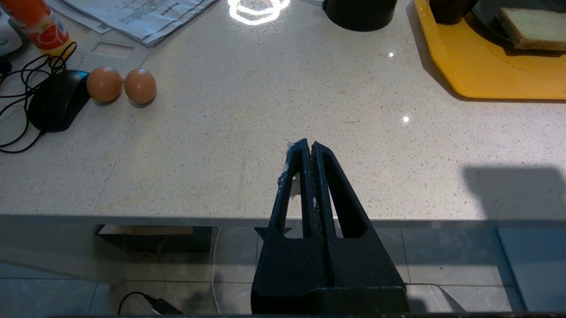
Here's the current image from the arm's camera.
<question>Between pixel (402, 38) and pixel (478, 244), which is nearer the lens?</question>
<answer>pixel (402, 38)</answer>
<question>what is distance of pixel (445, 104) to the camera
Give it in mm. Leave out the unit.</question>
<answer>455</answer>
<question>Is the distance from the camera to pixel (212, 39) greater than the distance to pixel (274, 110)? (Y/N)</question>
<answer>Y</answer>
<question>Could you estimate how far pixel (287, 131) is from the camera, in mm? Leave out the unit.</question>
<answer>425</answer>
<question>How far off is pixel (203, 141) from whoever took this picture, in mm? Leave out the unit.</question>
<answer>417</answer>
<question>How far off is pixel (402, 38) from pixel (445, 104), in mm? Leave out the unit.</question>
<answer>166</answer>
<question>How far do you reckon pixel (212, 39) is from pixel (203, 141), in mm? Leave out the unit.</question>
<answer>227</answer>
